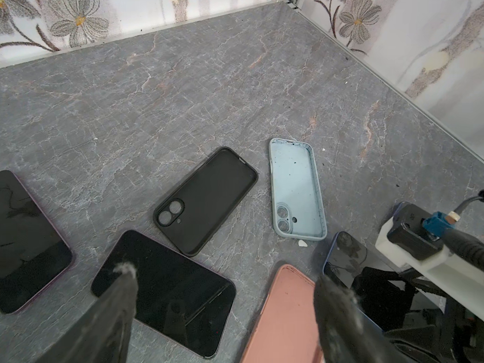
[INFO] the phone at (19, 253) sideways correction (centimeters; count right as positive): -21.7
[INFO] fingertip-to-matte black case at (211, 192) lateral offset (centimeters; count right as positive): -1.5
[INFO] jaw tips to the matte black case at (211, 192) forward along the gripper's axis (centimeters): 20.8
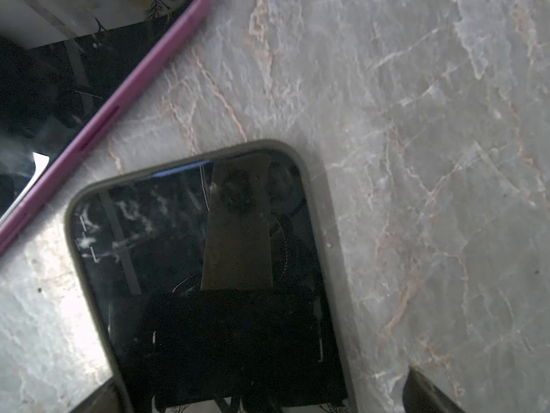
[INFO] the phone case at (136, 82) sideways correction (centimeters; count right as positive): -3.6
[INFO] jaw tips to the phone case at (136, 82) forward along the gripper's axis (centimeters): 2.9
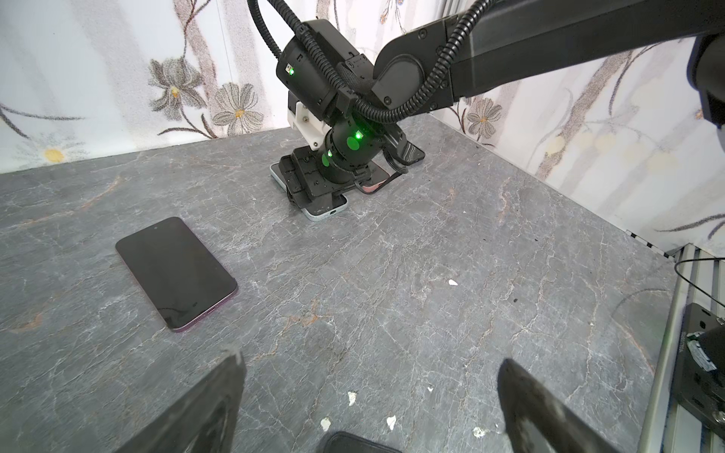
[INFO] the phone at (187, 284) sideways correction (centimeters; count right as positive): -20.1
[INFO] jaw tips to the phone at (187, 284) forward along the gripper's axis (centimeters): 16.4
